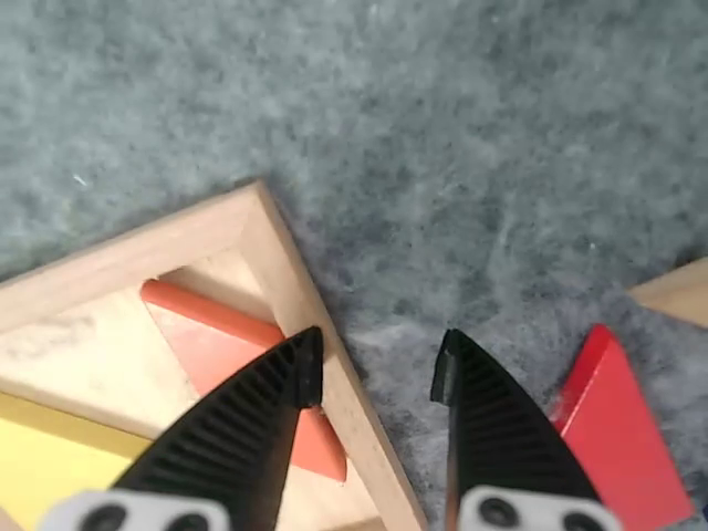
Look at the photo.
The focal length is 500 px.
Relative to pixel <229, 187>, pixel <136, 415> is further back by three centimetres.
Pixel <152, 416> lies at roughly fourteen centimetres from the camera.
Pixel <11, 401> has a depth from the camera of thirteen centimetres.
